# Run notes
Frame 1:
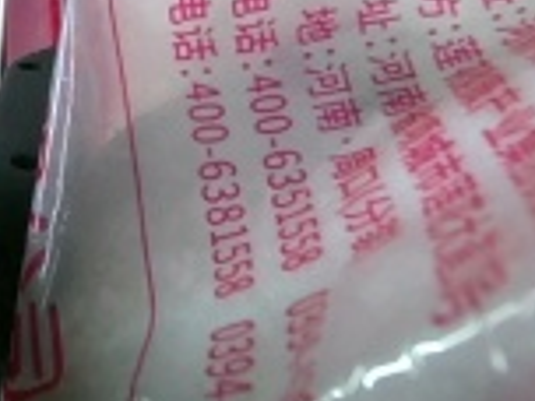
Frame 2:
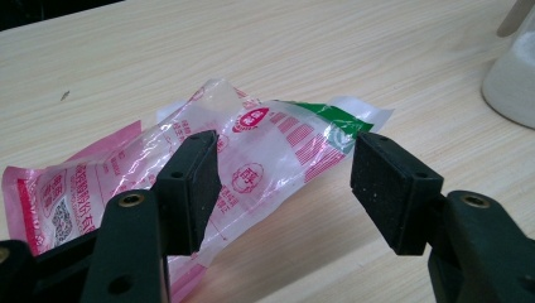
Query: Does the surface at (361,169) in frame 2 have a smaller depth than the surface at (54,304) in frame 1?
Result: nope
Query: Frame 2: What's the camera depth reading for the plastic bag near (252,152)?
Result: 6.4 inches
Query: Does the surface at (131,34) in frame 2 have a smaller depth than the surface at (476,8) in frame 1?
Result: nope
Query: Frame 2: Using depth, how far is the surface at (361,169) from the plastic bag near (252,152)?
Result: 2.9 inches
